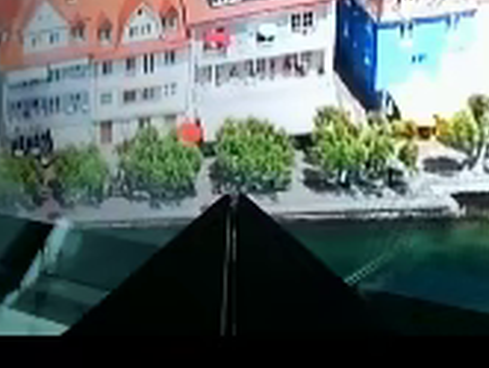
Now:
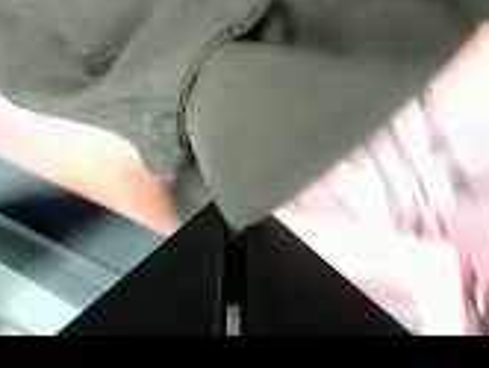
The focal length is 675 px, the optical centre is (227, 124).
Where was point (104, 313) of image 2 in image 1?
on the gripper
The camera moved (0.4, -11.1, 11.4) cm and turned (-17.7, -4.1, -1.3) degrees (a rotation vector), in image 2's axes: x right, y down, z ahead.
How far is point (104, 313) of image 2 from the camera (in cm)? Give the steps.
Match in image 1: it moves with the camera, so can't triangulate
Depth by eye ≈ 14.2 cm
